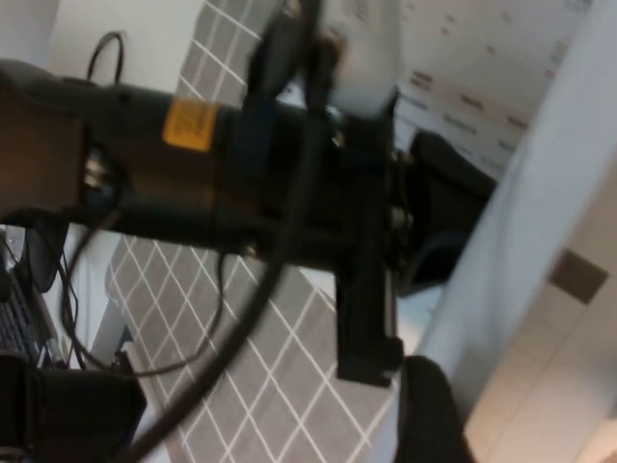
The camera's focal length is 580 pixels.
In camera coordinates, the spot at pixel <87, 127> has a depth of 20cm.
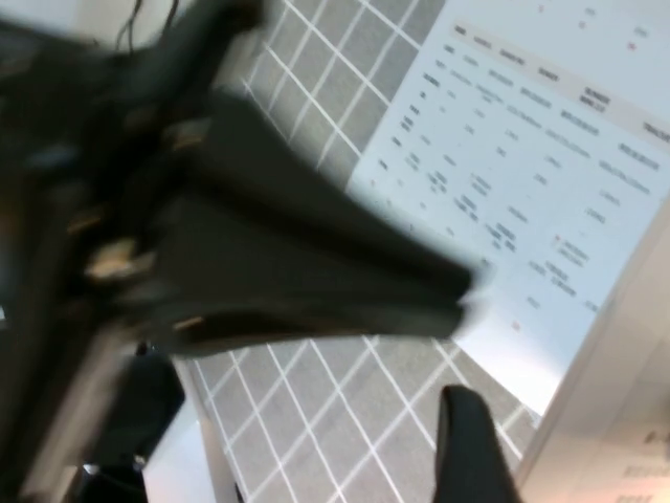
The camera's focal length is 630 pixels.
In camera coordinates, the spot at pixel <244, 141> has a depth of 15cm.
